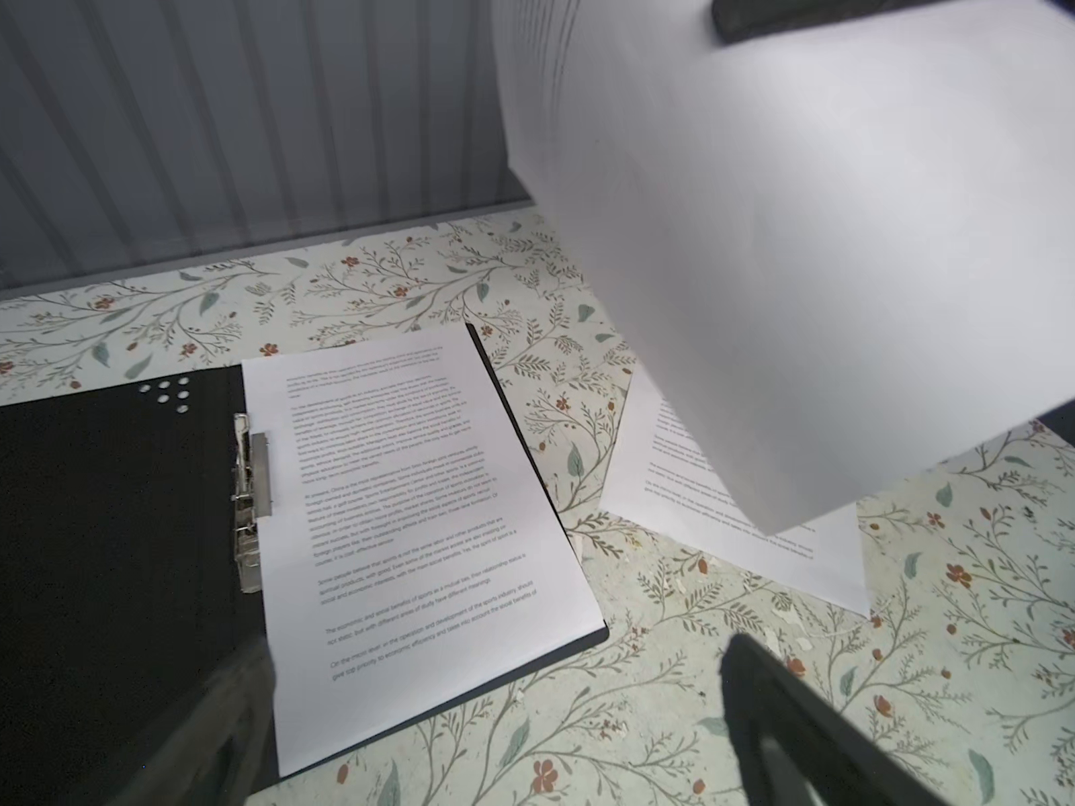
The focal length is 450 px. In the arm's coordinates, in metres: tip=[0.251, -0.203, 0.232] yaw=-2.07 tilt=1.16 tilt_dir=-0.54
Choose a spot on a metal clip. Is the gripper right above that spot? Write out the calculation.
Metal clip: pixel (254, 481)
Spot straight below the gripper: (458, 758)
Gap right in the image: about -0.155 m
Gap up in the image: about 0.152 m
Image right, in the arm's axes = (cos(yaw), sin(yaw)) = (cos(-2.07), sin(-2.07)) = (-0.479, -0.878)
Image up, in the arm's axes = (-sin(yaw), cos(yaw)) = (0.878, -0.479)
Move = gap right * image right + gap up * image up = -0.155 * (-0.479, -0.878) + 0.152 * (0.878, -0.479) = (0.208, 0.063) m
New position = tip + move = (0.251, -0.203) + (0.208, 0.063) = (0.459, -0.140) m
Distance to move = sqrt(0.208^2 + 0.063^2) = 0.217 m
Lined up (within 0.02 m)? 0.217 >= 0.02, so no
